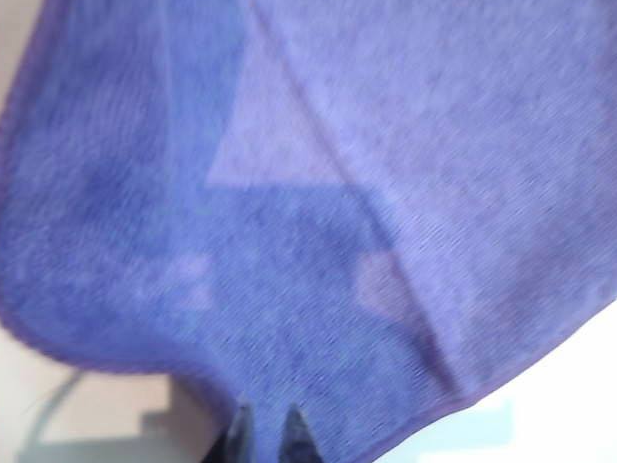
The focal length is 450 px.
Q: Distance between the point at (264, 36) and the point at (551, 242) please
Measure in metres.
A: Best guess: 0.15 m.
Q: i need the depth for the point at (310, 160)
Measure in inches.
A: About 7 in from the camera.
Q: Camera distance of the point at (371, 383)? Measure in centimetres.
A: About 18 cm.
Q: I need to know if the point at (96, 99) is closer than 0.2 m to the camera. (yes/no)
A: Yes
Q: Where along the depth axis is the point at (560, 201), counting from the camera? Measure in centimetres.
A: Roughly 20 cm.
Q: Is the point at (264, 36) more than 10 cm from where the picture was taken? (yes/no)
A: Yes
